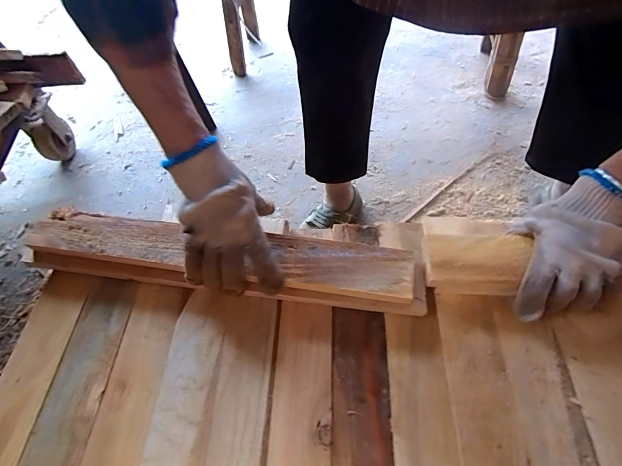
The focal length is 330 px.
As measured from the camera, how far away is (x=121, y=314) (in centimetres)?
41.6

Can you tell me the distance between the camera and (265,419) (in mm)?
348

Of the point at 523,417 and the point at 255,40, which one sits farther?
the point at 255,40

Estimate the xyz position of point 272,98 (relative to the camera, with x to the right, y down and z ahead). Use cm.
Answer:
(-12.2, -42.9, 106.3)

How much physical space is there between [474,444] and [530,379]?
92mm

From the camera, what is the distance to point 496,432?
0.329m

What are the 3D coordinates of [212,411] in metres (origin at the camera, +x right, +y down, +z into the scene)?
(-0.104, 0.188, 0.353)

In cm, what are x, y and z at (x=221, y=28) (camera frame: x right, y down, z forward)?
(-29.2, -66.9, 109.4)

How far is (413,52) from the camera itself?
43.71 inches

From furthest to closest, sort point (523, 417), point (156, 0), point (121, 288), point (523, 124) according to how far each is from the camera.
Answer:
point (523, 124)
point (121, 288)
point (523, 417)
point (156, 0)

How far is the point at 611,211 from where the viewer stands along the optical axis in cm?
34.7

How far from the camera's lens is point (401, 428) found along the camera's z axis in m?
0.341

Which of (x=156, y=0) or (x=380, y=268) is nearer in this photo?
(x=156, y=0)

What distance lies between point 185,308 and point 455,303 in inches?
13.00

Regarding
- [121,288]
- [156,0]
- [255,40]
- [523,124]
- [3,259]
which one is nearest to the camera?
[156,0]

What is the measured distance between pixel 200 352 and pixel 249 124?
2.478 feet

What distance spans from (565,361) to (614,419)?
0.060 metres

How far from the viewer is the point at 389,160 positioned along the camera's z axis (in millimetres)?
868

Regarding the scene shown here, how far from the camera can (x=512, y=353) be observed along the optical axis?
1.204 ft

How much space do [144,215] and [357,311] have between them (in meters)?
0.650

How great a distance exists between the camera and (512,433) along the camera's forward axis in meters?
0.328

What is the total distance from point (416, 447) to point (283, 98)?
980mm

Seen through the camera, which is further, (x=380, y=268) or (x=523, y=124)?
(x=523, y=124)
